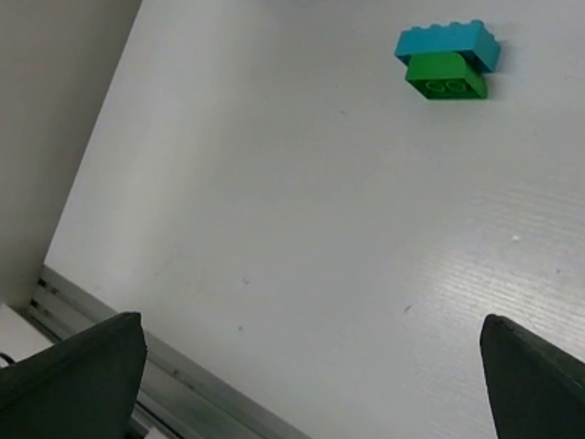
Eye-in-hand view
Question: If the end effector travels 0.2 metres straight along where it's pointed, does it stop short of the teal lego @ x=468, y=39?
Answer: yes

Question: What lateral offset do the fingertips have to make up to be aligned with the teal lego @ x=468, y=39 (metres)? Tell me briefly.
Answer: Maybe 0.090 metres to the right.

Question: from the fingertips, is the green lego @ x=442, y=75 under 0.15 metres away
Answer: no

